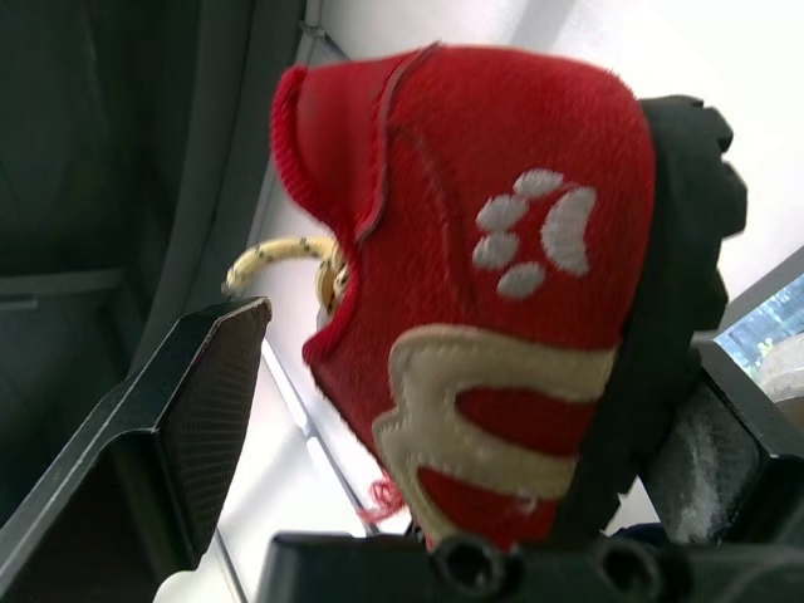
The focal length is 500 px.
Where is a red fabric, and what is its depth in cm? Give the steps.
Position in the image: (395, 147)
Edge pixels: (347, 257), (650, 212)
Span in pixels = √((650 - 347)² + (257 - 212)²) = 306 px
Physical span ≈ 4.6 cm
Depth = focal length × physical span / span in pixels = 500 × 4.6 / 306 = 7.5 cm
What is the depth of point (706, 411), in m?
0.072
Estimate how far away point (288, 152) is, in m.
0.086
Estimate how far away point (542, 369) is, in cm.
7.5
